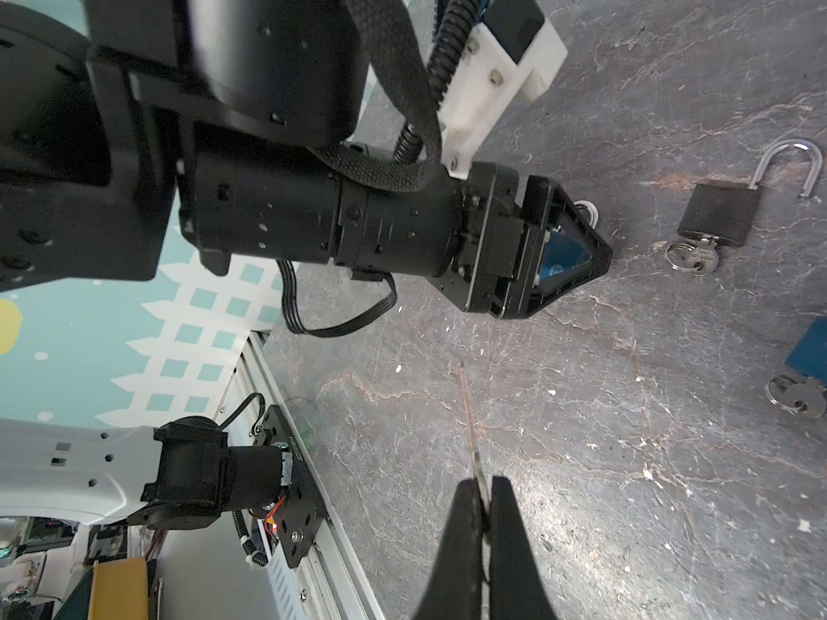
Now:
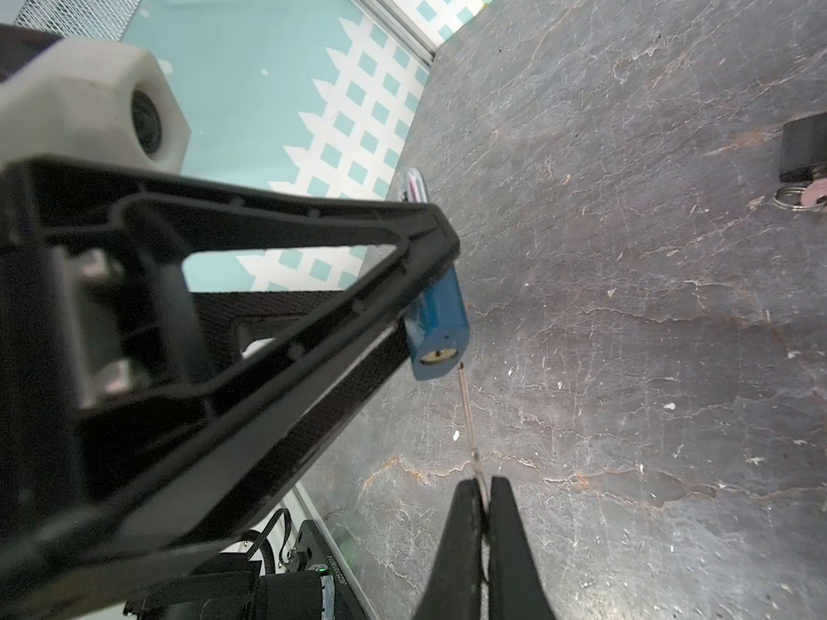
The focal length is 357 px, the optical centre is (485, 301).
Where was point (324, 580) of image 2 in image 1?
[284, 455]
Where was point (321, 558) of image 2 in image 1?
[284, 437]
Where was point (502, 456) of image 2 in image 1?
[430, 395]
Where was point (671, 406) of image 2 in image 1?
[553, 393]
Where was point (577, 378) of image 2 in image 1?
[495, 350]
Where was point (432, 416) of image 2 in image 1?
[382, 347]
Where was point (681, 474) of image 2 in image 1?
[545, 442]
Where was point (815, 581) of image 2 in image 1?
[599, 527]
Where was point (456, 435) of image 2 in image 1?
[399, 368]
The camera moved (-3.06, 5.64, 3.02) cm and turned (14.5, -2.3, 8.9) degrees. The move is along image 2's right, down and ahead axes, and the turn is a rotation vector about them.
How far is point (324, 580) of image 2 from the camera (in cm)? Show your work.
Same point in image 1: (284, 455)
Lens distortion: small, but non-square pixels can throw off triangulation
Depth by eye ≈ 33.4 cm
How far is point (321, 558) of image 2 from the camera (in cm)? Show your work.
Same point in image 1: (284, 437)
Lens distortion: small, but non-square pixels can throw off triangulation
Depth by eye ≈ 37.3 cm
